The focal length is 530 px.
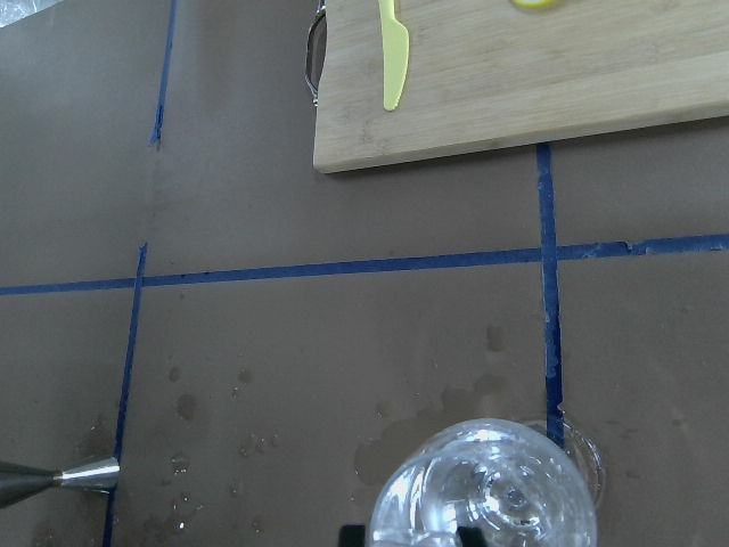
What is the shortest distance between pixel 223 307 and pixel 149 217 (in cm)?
14.8

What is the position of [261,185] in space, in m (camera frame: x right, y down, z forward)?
(-0.098, -0.081, 0.494)

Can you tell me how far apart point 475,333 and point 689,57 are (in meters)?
0.227

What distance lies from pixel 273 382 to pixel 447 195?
0.690 feet

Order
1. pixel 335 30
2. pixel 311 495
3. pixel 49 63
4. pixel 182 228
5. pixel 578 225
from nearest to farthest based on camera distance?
1. pixel 578 225
2. pixel 311 495
3. pixel 335 30
4. pixel 182 228
5. pixel 49 63

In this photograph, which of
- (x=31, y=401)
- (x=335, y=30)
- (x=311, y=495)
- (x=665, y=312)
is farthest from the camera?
(x=31, y=401)

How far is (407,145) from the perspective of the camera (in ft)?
1.360

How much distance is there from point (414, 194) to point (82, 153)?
43.5 centimetres

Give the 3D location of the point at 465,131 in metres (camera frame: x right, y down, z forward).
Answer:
(0.075, -0.105, 0.396)

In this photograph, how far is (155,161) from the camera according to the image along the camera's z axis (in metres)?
0.566

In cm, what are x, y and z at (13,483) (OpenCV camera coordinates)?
(-27.8, 16.7, 41.3)

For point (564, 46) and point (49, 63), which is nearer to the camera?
point (564, 46)

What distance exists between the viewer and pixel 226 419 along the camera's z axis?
18.02 inches

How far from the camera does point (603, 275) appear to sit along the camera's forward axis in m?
0.349

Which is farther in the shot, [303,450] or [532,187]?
[303,450]

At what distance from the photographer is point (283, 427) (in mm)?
432

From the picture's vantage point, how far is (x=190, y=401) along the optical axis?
18.85 inches

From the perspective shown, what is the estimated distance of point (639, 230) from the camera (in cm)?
34.5

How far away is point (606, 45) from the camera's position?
362 millimetres

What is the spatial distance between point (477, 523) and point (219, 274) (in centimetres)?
34.6

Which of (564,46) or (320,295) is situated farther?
(320,295)

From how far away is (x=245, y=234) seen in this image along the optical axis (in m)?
0.490

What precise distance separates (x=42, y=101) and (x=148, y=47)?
0.190m
